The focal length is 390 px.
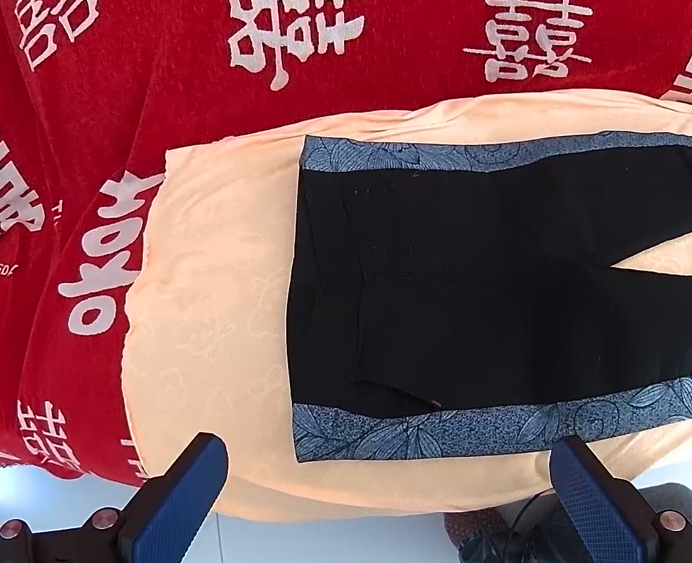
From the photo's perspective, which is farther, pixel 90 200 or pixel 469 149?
pixel 90 200

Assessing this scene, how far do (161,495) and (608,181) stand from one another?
51.2 cm

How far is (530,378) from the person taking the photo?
0.319 m

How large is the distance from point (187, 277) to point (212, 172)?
6.86 inches

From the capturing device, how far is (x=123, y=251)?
517 millimetres

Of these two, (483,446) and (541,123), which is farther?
(541,123)

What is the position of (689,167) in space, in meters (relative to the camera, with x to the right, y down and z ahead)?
(0.469, -0.179, 0.367)

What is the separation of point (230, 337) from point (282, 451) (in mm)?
133

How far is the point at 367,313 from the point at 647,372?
0.926 feet

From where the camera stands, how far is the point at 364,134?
510 mm

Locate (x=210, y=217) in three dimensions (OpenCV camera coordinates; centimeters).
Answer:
(-18.1, -8.7, 49.1)

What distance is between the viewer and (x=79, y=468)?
18.23 inches

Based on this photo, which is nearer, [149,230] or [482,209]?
[482,209]

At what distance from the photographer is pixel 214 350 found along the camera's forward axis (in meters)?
0.404

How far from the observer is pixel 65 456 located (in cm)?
45.6

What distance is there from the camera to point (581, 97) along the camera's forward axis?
0.457 meters

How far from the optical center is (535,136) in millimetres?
461

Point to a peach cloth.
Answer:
[207, 298]
